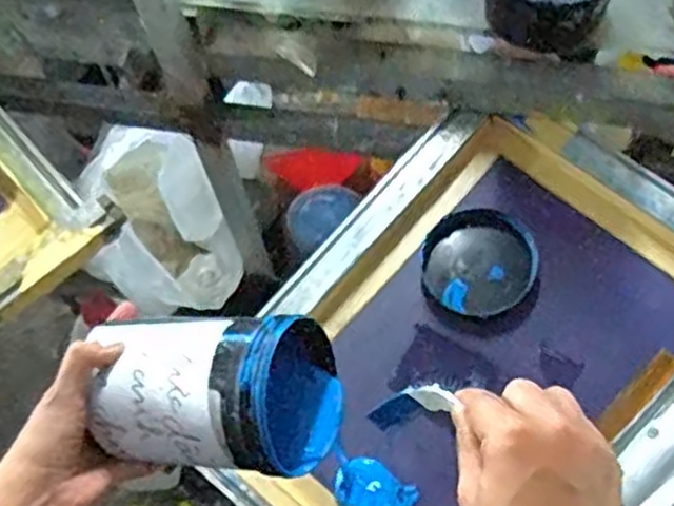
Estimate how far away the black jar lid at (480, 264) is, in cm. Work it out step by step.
Edge pixels: (421, 264), (539, 264)
Physical size ≈ 11.6 cm
Apparent size = 539 - 421 = 118 px
Focal length ≈ 770 px
Distance from the camera = focal length · physical size / apparent size = 770 · 11.6 / 118 = 75.7 cm
